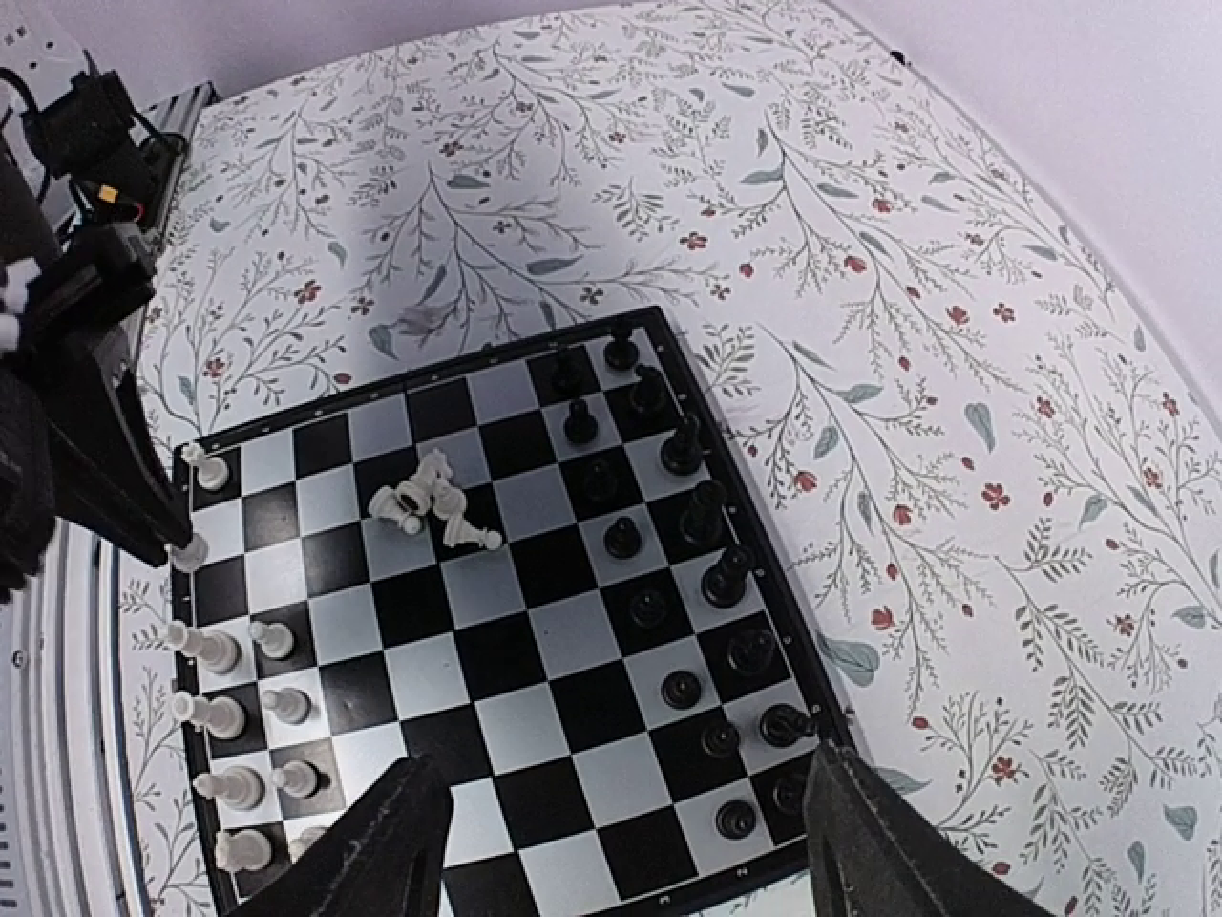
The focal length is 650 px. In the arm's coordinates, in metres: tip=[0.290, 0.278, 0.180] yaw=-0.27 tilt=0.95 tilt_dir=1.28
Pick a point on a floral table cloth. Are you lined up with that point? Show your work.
Floral table cloth: pixel (978, 449)
Spot straight below the gripper: (616, 787)
Gap right in the image ≈ 0.203 m
Gap up in the image ≈ 0.154 m
Image right, in the arm's axes = (cos(yaw), sin(yaw)) = (cos(-0.27), sin(-0.27)) = (0.964, -0.267)
Image up, in the arm's axes = (-sin(yaw), cos(yaw)) = (0.267, 0.964)
Move = gap right × image right + gap up × image up = 0.203 × (0.964, -0.267) + 0.154 × (0.267, 0.964) = (0.237, 0.094) m
Goal = tip + move = (0.290, 0.278) + (0.237, 0.094) = (0.527, 0.372) m
Distance to move = √(0.237² + 0.094²) = 0.255 m
Lined up (within 0.02 m)? 0.255 ≥ 0.02, so no
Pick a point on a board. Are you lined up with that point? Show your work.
Board: pixel (503, 663)
Spot straight below the gripper: (616, 787)
Gap right in the image ≈ -0.045 m
Gap up in the image ≈ 0.051 m
Image right, in the arm's axes = (cos(yaw), sin(yaw)) = (cos(-0.27), sin(-0.27)) = (0.964, -0.267)
Image up, in the arm's axes = (-sin(yaw), cos(yaw)) = (0.267, 0.964)
Move = gap right × image right + gap up × image up = -0.045 × (0.964, -0.267) + 0.051 × (0.267, 0.964) = (-0.030, 0.061) m
Goal = tip + move = (0.290, 0.278) + (-0.030, 0.061) = (0.260, 0.339) m
Distance to move = √((-0.030)² + 0.061²) = 0.068 m
Lined up (within 0.02 m)? 0.068 ≥ 0.02, so no
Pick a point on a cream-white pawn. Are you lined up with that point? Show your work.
Cream-white pawn: pixel (239, 851)
Spot straight below the gripper: (616, 787)
Gap right in the image ≈ -0.148 m
Gap up in the image ≈ -0.038 m
Image right, in the arm's axes = (cos(yaw), sin(yaw)) = (cos(-0.27), sin(-0.27)) = (0.964, -0.267)
Image up, in the arm's axes = (-sin(yaw), cos(yaw)) = (0.267, 0.964)
Move = gap right × image right + gap up × image up = -0.148 × (0.964, -0.267) + (-0.038) × (0.267, 0.964) = (-0.153, 0.003) m
Goal = tip + move = (0.290, 0.278) + (-0.153, 0.003) = (0.137, 0.281) m
Distance to move = √((-0.153)² + 0.003²) = 0.153 m
Lined up (within 0.02 m)? 0.153 ≥ 0.02, so no
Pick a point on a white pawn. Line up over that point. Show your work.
White pawn: pixel (218, 650)
Spot straight below the gripper: (616, 787)
Gap right in the image ≈ -0.174 m
Gap up in the image ≈ 0.046 m
Image right, in the arm's axes = (cos(yaw), sin(yaw)) = (cos(-0.27), sin(-0.27)) = (0.964, -0.267)
Image up, in the arm's axes = (-sin(yaw), cos(yaw)) = (0.267, 0.964)
Move = gap right × image right + gap up × image up = -0.174 × (0.964, -0.267) + 0.046 × (0.267, 0.964) = (-0.155, 0.091) m
Goal = tip + move = (0.290, 0.278) + (-0.155, 0.091) = (0.135, 0.369) m
Distance to move = √((-0.155)² + 0.091²) = 0.180 m
Lined up before moving (within 0.02 m)? 0.180 ≥ 0.02, so no
